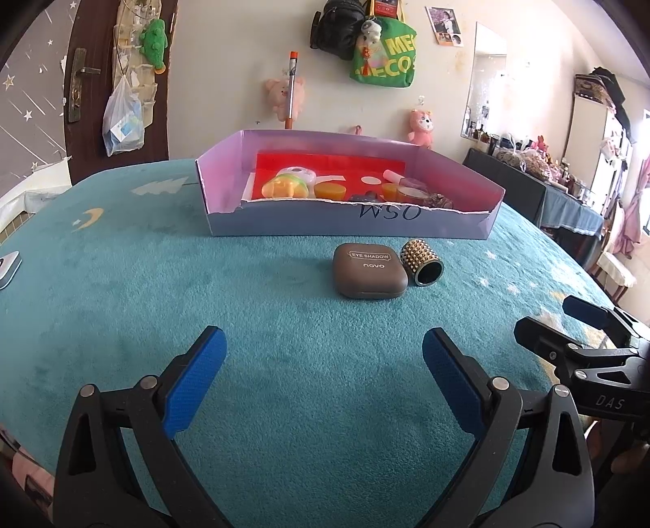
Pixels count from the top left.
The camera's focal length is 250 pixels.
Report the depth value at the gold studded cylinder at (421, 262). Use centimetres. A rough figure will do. 17 centimetres or so.
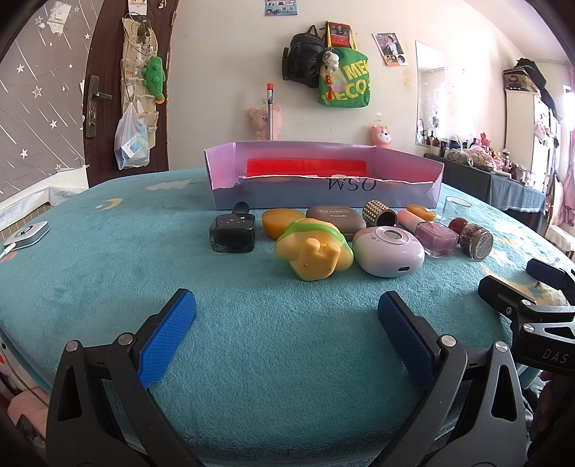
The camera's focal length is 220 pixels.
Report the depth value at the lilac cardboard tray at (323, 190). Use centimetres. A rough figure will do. 24 centimetres or so.
